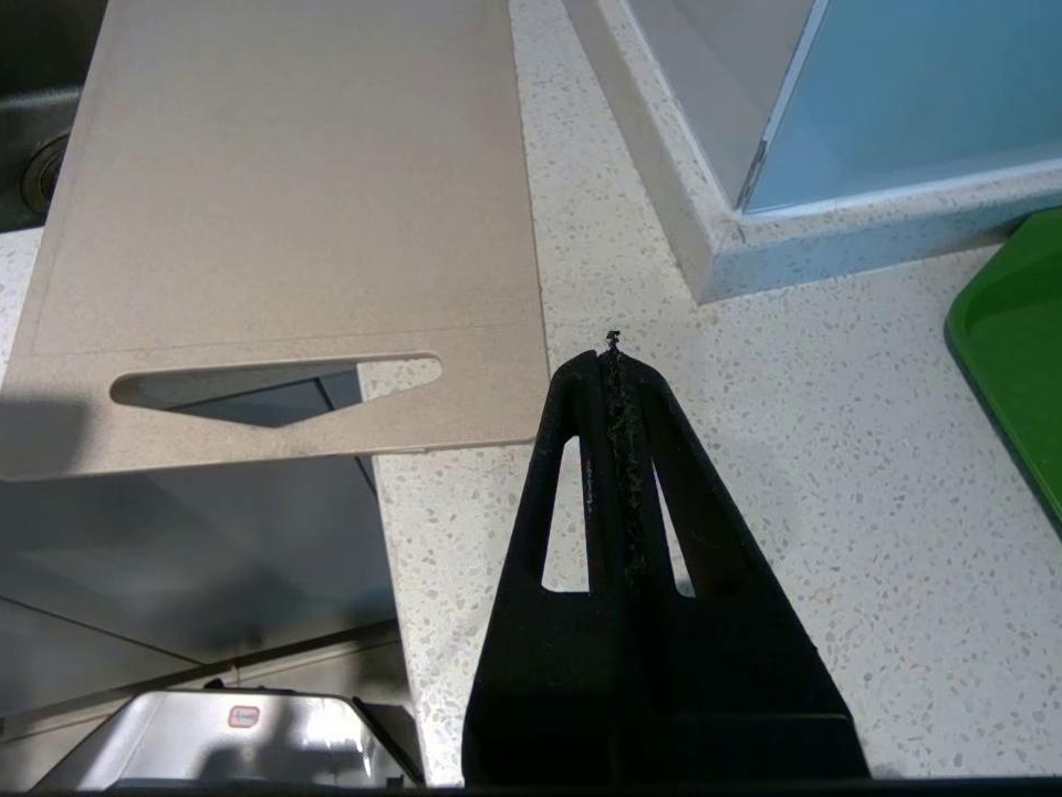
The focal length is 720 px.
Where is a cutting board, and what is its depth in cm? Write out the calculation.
Location: (294, 188)
Edge pixels: (42, 242), (531, 206)
Size in pixels = √((531 - 42)² + (242 - 206)²) = 490 px
Physical size ≈ 25.3 cm
Distance from the camera = focal length × physical size / size in pixels = 720 × 25.3 / 490 = 37.2 cm
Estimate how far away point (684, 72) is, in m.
0.35
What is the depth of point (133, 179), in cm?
38.7
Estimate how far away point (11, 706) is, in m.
0.85
